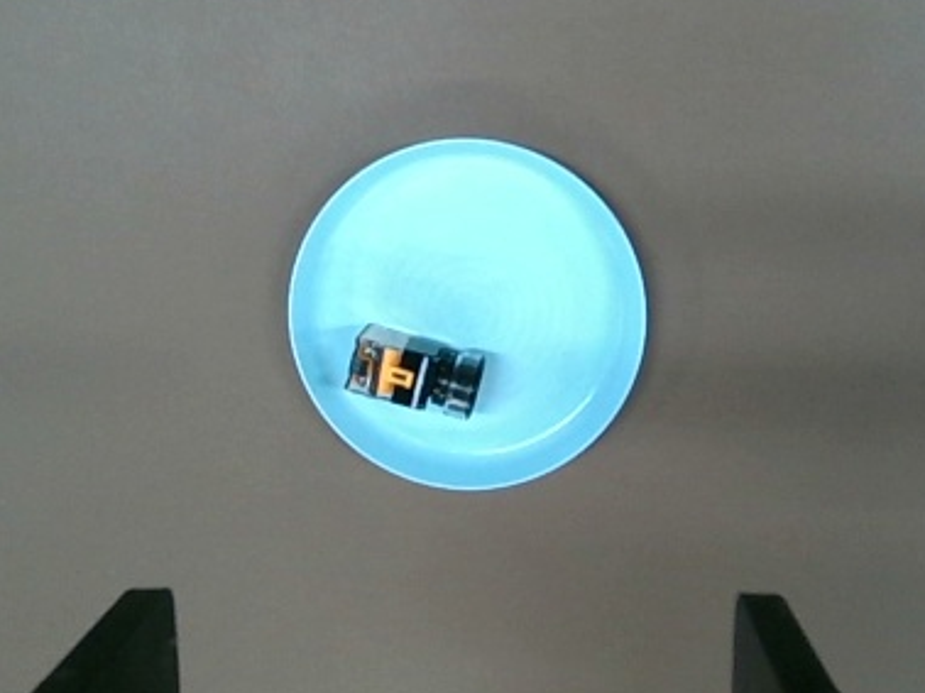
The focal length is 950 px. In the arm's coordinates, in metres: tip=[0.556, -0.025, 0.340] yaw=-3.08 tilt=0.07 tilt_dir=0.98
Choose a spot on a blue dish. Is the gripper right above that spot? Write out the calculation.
Blue dish: at (466, 241)
Going straight down, the gripper lands at: (521, 314)
Offset right in the image: about -0.029 m
Offset up in the image: about 0.040 m
Image right, in the arm's axes = (cos(yaw), sin(yaw)) = (cos(-3.08), sin(-3.08)) = (-0.998, -0.062)
Image up, in the arm's axes = (-sin(yaw), cos(yaw)) = (0.062, -0.998)
Move = offset right * image right + offset up * image up = -0.029 * (-0.998, -0.062) + 0.040 * (0.062, -0.998) = (0.031, -0.038) m
New position = tip + move = (0.556, -0.025) + (0.031, -0.038) = (0.587, -0.063) m
Distance to move = sqrt(0.031^2 + (-0.038)^2) = 0.049 m
Lined up (within 0.02 m)? 0.049 >= 0.02, so no
